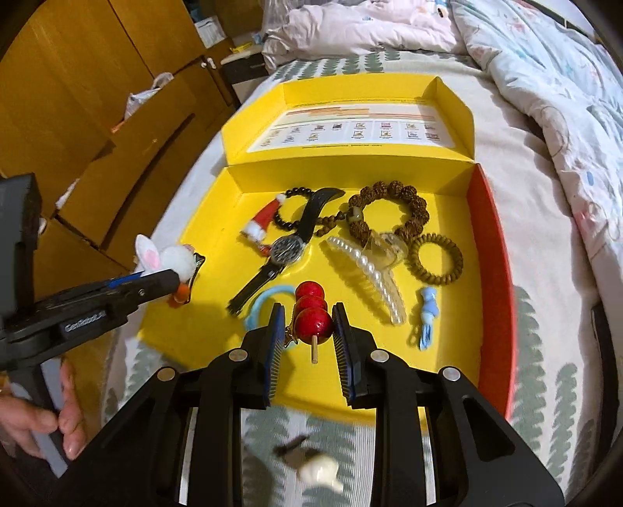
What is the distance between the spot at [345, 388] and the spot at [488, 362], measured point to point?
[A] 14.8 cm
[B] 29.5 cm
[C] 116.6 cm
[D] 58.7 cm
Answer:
[A] 14.8 cm
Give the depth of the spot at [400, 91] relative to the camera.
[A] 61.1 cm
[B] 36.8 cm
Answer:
[B] 36.8 cm
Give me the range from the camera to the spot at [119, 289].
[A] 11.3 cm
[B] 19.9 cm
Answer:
[A] 11.3 cm
